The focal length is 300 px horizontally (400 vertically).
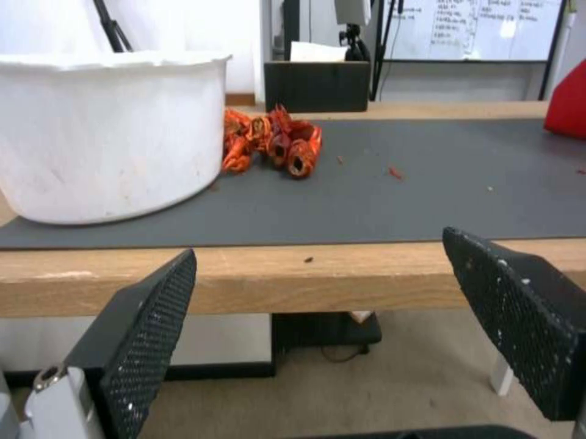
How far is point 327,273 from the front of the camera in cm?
18.0

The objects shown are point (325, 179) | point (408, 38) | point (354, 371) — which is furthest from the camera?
point (408, 38)

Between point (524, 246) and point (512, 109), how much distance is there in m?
0.64

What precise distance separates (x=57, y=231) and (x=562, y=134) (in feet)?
2.20

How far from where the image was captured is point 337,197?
265 mm

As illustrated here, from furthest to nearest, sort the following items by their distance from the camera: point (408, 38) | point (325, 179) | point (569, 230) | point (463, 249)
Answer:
point (408, 38) → point (325, 179) → point (569, 230) → point (463, 249)

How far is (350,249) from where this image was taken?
0.660 ft

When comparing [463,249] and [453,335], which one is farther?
[453,335]

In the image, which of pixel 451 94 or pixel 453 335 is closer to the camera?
pixel 453 335

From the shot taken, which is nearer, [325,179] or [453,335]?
[325,179]

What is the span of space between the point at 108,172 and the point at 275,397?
94.9cm

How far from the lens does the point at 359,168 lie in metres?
0.33

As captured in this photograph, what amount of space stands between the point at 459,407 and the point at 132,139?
3.832 feet

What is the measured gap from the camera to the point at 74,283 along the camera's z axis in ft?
0.59

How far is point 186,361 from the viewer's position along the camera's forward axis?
1.07 m

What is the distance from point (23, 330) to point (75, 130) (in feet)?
3.72

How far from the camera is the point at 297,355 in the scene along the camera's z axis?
3.805ft

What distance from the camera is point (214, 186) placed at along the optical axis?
0.937ft

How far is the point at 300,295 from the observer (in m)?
0.18

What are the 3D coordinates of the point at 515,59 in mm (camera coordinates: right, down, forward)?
(2010, -1105, 2641)

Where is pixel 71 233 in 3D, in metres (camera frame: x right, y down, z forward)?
(-0.162, 0.006, 0.217)

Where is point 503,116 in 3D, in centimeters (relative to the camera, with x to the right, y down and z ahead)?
(44.4, -16.9, 61.8)

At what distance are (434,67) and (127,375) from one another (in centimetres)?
323.1
